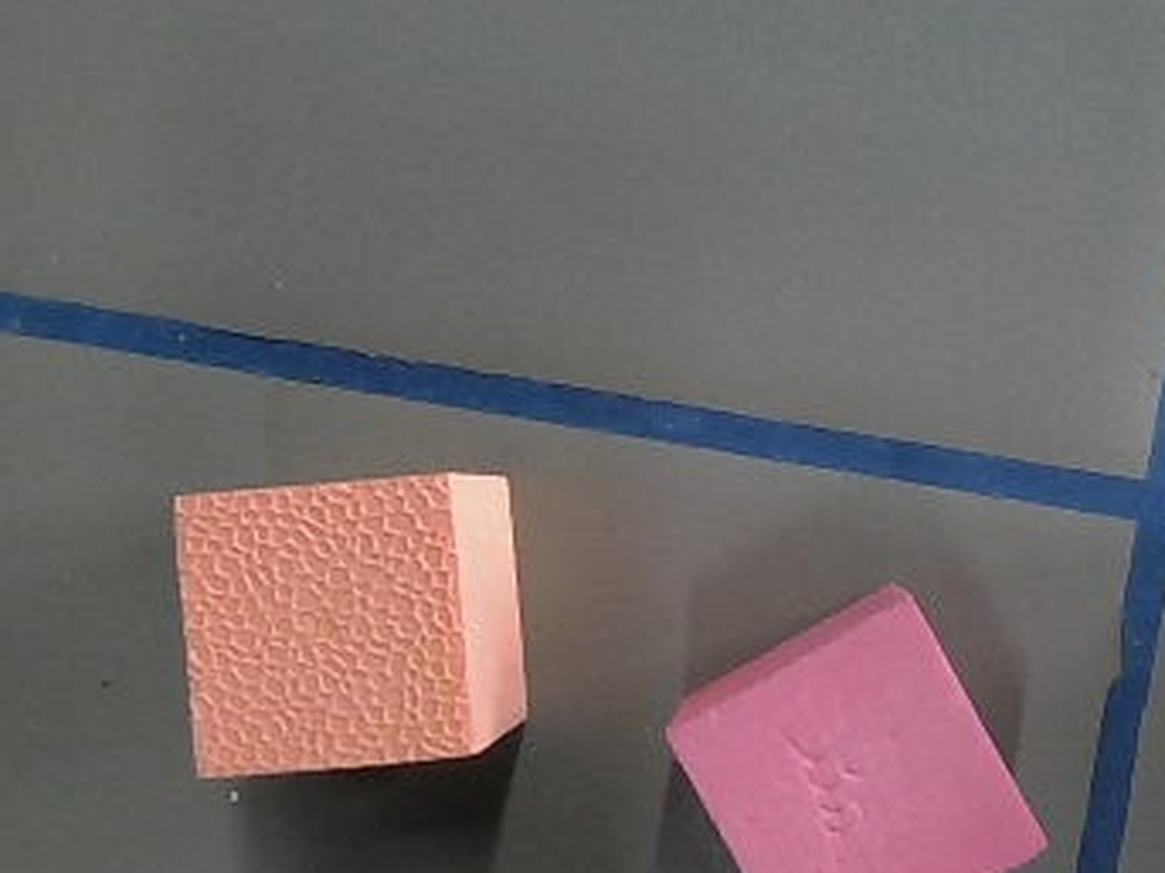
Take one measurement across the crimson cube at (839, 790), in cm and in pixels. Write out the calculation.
Physical size ~ 5.9 cm
Edge pixels: (732, 851), (978, 712)
Apparent size = sqrt((978 - 732)**2 + (851 - 712)**2) = 283 px
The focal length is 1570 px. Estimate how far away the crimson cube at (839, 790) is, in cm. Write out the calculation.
Distance = focal length * physical size / apparent size = 1570 * 5.9 / 283 = 32.7 cm
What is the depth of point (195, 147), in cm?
38.9
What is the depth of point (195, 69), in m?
0.388
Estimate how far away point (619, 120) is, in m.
0.386
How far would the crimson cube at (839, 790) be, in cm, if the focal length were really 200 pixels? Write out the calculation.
Distance = focal length * physical size / apparent size = 200 * 5.9 / 283 = 4.2 cm
